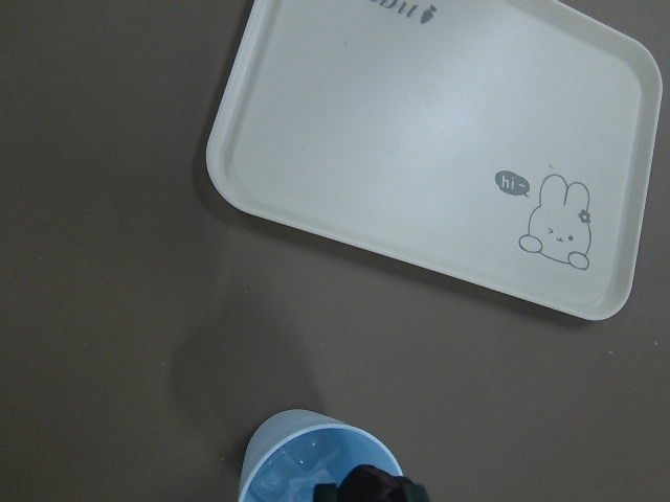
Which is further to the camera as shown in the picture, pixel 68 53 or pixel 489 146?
pixel 489 146

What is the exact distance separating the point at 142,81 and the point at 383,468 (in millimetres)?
251

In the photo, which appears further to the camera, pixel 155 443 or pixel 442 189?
pixel 442 189

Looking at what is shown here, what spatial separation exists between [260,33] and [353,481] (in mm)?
263

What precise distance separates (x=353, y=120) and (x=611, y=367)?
0.256 meters

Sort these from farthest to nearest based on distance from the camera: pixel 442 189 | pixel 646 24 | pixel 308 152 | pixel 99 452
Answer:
pixel 646 24, pixel 442 189, pixel 308 152, pixel 99 452

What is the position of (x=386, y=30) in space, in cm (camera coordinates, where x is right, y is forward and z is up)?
(3.5, 33.1, 15.2)

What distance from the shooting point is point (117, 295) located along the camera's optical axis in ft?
0.891

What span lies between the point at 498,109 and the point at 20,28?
30.4 cm

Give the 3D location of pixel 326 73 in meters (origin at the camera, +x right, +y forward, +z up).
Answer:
(-0.006, 0.316, 0.117)

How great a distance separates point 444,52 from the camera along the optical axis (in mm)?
341

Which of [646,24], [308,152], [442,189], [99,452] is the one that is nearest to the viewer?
[99,452]

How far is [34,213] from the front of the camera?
26.4 cm

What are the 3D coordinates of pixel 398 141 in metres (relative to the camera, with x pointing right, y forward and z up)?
(0.042, 0.325, 0.075)

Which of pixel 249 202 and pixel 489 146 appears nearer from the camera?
pixel 249 202

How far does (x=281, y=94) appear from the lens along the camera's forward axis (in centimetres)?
30.6

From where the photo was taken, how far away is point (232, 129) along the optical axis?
29.5 centimetres

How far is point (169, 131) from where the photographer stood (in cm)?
28.7

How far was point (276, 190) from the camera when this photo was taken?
30.0cm

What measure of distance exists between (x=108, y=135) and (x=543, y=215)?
0.953 ft

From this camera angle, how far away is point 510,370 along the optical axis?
13.01 inches

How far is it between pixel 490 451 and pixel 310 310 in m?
0.153

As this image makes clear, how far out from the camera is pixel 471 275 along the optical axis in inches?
12.86
